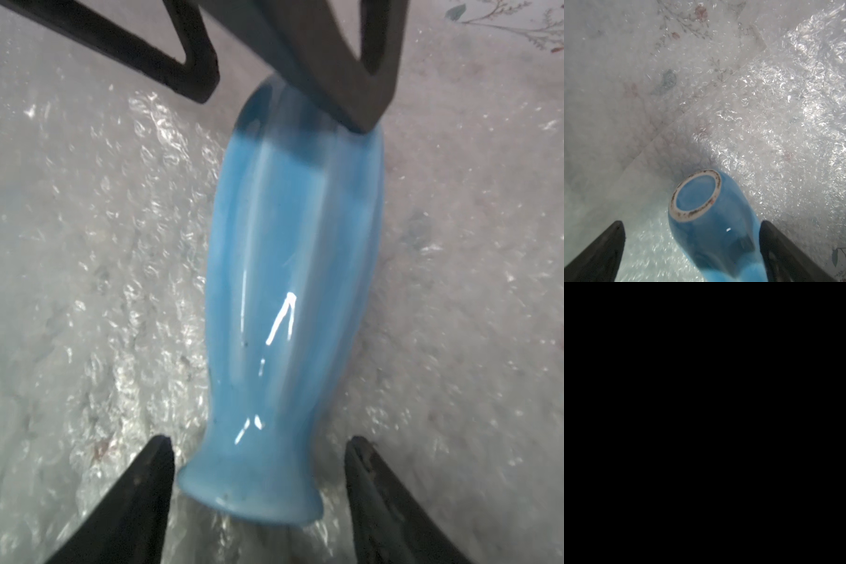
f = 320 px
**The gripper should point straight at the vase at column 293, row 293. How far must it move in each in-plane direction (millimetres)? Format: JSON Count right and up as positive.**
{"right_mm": 9, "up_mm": 48}

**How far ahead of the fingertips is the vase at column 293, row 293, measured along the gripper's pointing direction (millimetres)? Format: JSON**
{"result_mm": 9}

